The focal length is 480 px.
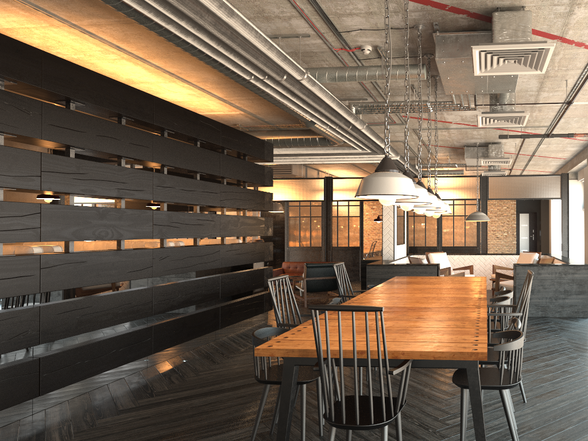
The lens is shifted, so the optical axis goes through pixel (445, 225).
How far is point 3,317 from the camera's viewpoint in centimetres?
331

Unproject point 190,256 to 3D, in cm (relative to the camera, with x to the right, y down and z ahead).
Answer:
(-289, 36, 542)

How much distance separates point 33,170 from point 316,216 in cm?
970

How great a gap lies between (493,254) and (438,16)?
25.0 feet

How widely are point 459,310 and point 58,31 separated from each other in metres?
4.19

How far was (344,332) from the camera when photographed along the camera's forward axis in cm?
273

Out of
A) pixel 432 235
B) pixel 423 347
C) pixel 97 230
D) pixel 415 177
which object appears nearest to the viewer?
pixel 423 347

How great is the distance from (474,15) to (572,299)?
195 inches

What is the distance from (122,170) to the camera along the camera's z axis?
14.4 ft

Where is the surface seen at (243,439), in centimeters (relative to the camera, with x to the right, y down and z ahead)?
(-132, 141, 314)

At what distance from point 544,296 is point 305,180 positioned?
7308 mm

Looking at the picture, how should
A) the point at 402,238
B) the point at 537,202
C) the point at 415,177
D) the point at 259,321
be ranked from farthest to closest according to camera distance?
the point at 537,202
the point at 415,177
the point at 402,238
the point at 259,321

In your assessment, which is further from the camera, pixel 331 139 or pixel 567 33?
pixel 331 139

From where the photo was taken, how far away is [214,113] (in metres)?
7.00

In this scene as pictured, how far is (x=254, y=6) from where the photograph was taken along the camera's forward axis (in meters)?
3.67

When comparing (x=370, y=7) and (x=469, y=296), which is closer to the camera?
(x=370, y=7)

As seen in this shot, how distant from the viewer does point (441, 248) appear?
12914 mm

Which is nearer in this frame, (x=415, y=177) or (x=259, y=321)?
(x=259, y=321)

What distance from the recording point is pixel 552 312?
24.6 feet

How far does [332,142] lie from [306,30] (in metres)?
3.44

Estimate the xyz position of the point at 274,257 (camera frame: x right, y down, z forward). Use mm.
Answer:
(-6566, 1236, 18320)

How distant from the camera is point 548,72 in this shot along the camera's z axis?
525 cm

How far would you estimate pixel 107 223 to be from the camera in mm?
4229
